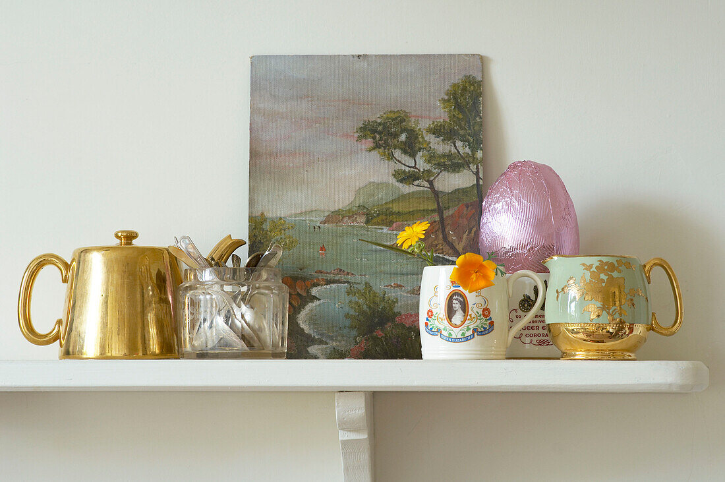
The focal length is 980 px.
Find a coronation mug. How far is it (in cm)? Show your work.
Position in the image: (469, 315)
Endpoints: (420, 324), (543, 302)
Size in the image = √((543 − 420)² + (324 − 302)²) = 125 px
Actual size ≈ 11.2 cm
Depth = focal length × actual size ÷ size in the image = 980 × 11.2 ÷ 125 = 87.8 cm
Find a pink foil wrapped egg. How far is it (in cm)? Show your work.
Position in the image: (528, 217)
Endpoints: (526, 268), (530, 161)
Size in the image = √((530 − 526)² + (268 − 161)²) = 107 px
Actual size ≈ 10.2 cm
Depth = focal length × actual size ÷ size in the image = 980 × 10.2 ÷ 107 = 93.4 cm
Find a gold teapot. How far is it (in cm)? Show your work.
Position in the image: (110, 301)
Endpoints: (17, 308), (174, 296)
Size in the image = √((174 − 17)² + (308 − 296)²) = 157 px
Actual size ≈ 14.9 cm
Depth = focal length × actual size ÷ size in the image = 980 × 14.9 ÷ 157 = 93.0 cm
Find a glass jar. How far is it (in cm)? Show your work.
Position in the image: (233, 314)
Endpoints: (176, 312), (285, 314)
Size in the image = √((285 − 176)² + (314 − 312)²) = 109 px
Actual size ≈ 10.1 cm
Depth = focal length × actual size ÷ size in the image = 980 × 10.1 ÷ 109 = 90.8 cm
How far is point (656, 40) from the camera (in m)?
1.033
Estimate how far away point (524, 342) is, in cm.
92.9
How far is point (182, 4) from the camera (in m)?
1.066
